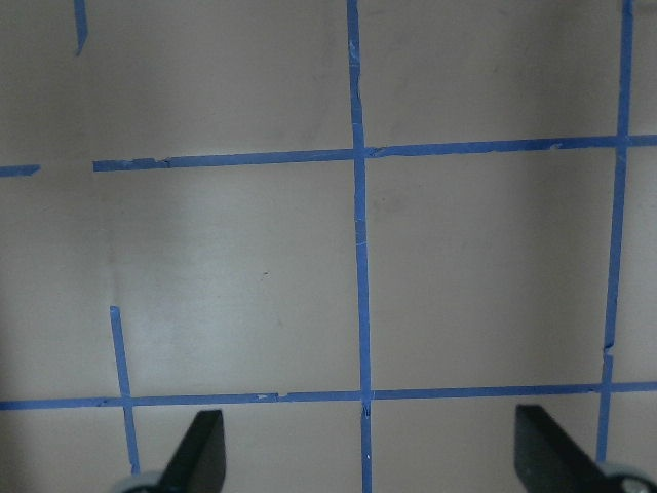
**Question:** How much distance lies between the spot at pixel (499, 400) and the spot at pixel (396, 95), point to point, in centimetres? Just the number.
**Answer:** 31.5

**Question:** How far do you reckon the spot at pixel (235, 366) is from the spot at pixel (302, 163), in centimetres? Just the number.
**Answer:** 21.3

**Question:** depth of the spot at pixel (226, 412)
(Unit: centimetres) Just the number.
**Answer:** 49.1

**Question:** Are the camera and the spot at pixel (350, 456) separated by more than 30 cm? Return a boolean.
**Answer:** true

